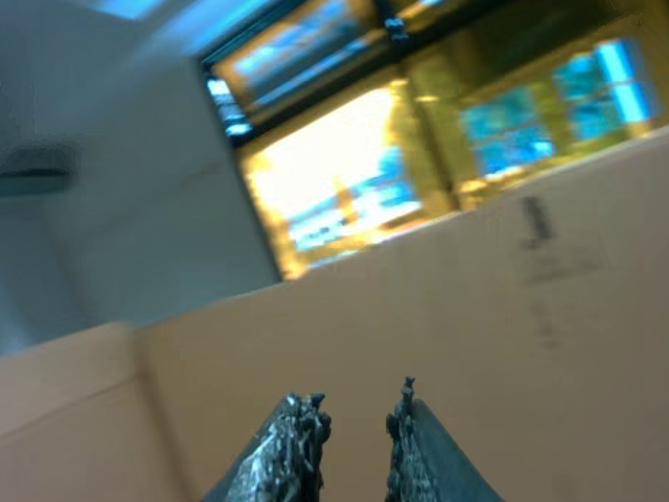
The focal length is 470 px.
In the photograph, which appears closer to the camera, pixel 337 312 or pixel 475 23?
pixel 337 312

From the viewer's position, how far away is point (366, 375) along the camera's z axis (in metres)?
0.85

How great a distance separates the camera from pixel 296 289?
900mm

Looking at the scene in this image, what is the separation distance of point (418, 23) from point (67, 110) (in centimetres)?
240.0

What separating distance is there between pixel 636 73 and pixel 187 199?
2.83 metres

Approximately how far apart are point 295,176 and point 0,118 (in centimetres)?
222.7

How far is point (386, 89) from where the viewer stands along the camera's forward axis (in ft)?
9.12

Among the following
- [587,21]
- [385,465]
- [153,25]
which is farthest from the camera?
[153,25]

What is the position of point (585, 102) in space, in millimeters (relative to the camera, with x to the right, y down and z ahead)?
(1355, -803, 2447)

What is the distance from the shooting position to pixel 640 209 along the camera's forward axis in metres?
0.60

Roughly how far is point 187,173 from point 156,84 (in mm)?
643

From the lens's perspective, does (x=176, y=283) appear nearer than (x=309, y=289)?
No

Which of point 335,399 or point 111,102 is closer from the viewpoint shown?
point 335,399

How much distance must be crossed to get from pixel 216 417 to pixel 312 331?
34.9cm

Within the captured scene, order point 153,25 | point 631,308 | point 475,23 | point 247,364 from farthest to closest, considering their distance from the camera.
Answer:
point 153,25, point 475,23, point 247,364, point 631,308

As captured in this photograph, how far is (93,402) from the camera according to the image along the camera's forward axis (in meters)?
1.07

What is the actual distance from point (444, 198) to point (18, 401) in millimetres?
2288

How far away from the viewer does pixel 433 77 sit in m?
2.74

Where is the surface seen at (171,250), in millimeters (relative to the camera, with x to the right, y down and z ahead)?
(-1170, -6, 3477)

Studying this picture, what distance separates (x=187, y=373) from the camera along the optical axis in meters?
1.09

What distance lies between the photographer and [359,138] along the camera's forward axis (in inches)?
114.17

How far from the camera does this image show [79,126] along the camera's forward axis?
3.44 meters

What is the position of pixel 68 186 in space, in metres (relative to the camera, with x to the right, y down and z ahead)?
(-2.108, -0.515, 3.850)
